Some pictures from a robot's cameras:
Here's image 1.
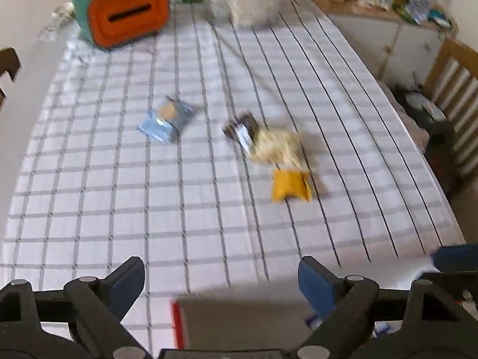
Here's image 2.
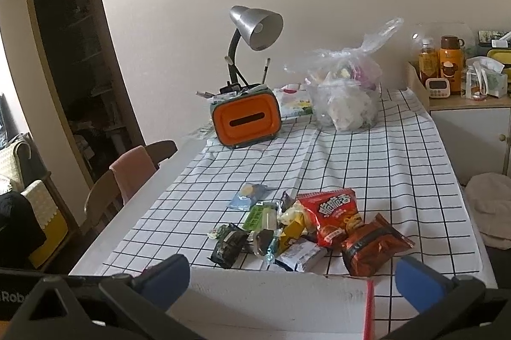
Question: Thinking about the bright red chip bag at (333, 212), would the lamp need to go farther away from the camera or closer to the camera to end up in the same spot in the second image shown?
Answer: closer

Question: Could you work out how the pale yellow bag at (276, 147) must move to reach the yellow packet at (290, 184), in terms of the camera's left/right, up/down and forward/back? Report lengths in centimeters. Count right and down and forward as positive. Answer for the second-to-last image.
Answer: 1.8, 5.2, -1.1

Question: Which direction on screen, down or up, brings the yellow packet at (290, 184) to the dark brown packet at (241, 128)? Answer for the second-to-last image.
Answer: up

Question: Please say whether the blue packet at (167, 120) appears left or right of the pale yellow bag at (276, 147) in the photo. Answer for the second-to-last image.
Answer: left

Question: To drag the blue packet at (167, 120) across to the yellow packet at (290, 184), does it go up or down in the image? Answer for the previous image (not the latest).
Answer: down

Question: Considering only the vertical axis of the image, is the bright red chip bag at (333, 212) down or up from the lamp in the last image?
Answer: down

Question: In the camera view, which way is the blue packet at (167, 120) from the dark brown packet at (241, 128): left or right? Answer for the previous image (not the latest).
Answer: left

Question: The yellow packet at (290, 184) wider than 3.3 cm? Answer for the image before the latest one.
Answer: yes

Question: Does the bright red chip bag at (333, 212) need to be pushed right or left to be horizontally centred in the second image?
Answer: left

